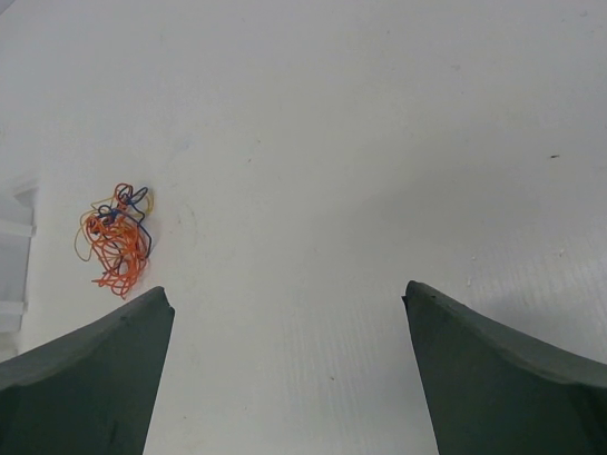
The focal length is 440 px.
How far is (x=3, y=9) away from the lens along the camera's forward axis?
67.8cm

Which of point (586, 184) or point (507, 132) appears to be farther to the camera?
point (507, 132)

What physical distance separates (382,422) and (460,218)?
130 millimetres

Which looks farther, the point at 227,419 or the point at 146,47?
the point at 146,47

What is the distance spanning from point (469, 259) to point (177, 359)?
0.238 m

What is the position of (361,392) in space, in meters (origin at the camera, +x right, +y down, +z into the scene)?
(0.036, 0.102, 0.267)

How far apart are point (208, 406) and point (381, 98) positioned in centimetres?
25.8

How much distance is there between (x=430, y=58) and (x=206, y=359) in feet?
0.887

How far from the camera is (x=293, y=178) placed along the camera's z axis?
32.6 centimetres

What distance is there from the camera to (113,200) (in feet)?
1.409

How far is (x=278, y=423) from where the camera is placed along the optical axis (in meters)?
0.291

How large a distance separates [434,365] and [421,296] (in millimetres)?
23

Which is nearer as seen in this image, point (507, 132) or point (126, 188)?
point (507, 132)

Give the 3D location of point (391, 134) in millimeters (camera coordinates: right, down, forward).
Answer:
(58, -62, 293)

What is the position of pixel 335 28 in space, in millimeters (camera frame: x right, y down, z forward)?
(24, -152, 335)

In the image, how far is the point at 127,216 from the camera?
39.2 centimetres

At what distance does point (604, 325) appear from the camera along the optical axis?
21.4 centimetres

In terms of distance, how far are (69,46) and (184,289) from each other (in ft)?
1.283

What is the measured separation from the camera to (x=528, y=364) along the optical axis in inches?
3.13

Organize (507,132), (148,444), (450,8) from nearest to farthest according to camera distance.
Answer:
(507,132) < (450,8) < (148,444)

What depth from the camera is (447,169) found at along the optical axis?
269mm

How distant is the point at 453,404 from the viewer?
0.353ft

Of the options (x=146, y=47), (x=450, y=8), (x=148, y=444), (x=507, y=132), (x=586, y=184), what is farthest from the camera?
(x=146, y=47)
